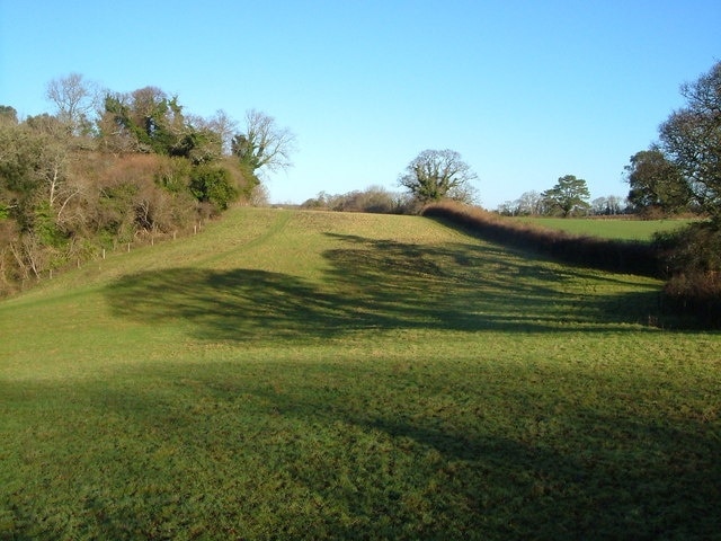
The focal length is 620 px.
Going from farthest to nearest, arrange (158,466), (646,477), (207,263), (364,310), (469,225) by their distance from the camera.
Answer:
(469,225), (207,263), (364,310), (158,466), (646,477)

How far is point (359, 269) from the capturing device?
41.4 m

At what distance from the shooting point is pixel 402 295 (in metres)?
32.8

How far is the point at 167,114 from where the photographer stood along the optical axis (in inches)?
2511

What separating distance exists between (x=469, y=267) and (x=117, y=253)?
92.1 feet

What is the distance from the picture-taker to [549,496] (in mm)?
6758

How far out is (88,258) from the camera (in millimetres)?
47094

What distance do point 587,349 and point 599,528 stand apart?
1077 centimetres

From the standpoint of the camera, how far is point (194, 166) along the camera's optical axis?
58.8 meters

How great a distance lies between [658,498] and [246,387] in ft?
29.6

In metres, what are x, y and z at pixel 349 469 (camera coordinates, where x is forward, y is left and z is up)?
(7.93, 0.14, -2.55)

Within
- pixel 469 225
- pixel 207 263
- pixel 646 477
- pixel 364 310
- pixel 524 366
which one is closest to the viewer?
pixel 646 477

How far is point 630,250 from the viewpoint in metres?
35.4

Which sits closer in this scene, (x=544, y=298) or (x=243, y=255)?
(x=544, y=298)

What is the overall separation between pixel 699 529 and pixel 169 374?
42.8 feet

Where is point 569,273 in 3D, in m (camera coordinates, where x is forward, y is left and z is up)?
(36.06, -12.21, -0.16)

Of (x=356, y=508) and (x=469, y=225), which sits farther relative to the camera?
(x=469, y=225)

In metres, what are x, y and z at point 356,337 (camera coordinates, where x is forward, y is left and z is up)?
(21.61, 0.14, -2.35)

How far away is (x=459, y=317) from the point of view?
85.0 ft

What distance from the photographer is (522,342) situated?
18.5 meters

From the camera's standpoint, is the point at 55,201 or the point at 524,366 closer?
the point at 524,366

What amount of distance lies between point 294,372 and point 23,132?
39966mm

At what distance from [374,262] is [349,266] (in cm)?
213
